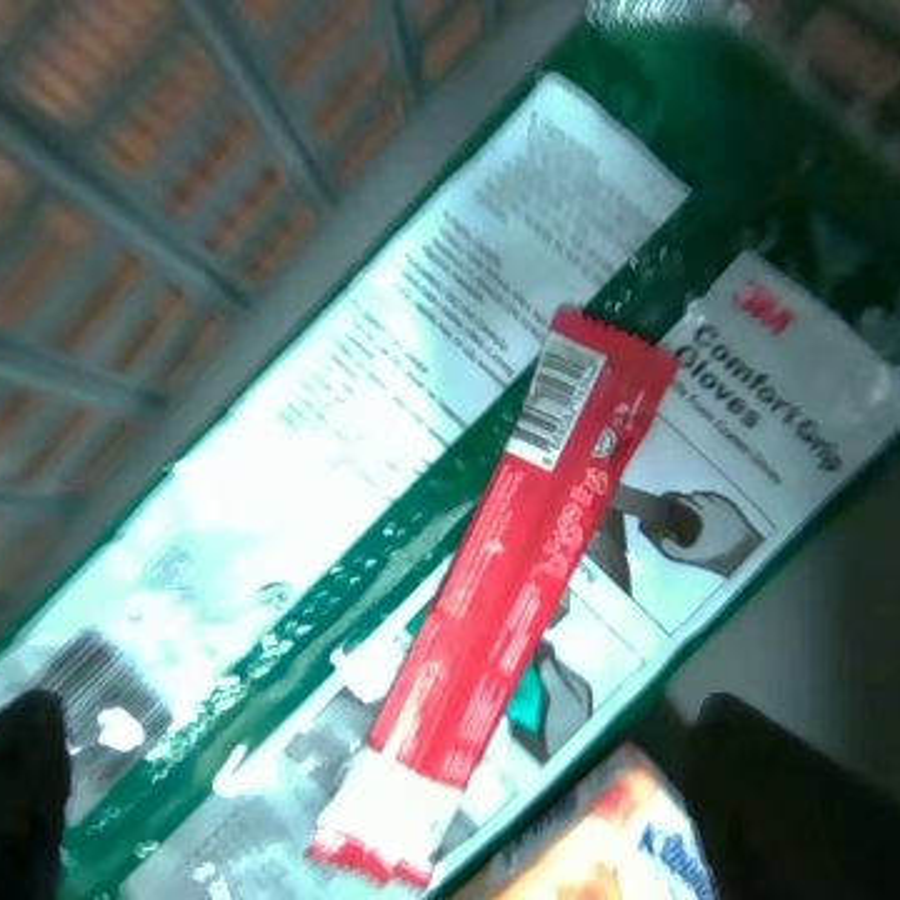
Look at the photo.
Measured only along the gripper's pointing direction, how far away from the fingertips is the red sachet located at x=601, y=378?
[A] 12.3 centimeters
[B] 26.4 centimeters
[A] 12.3 centimeters
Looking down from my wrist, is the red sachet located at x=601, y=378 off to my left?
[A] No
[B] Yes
[A] No
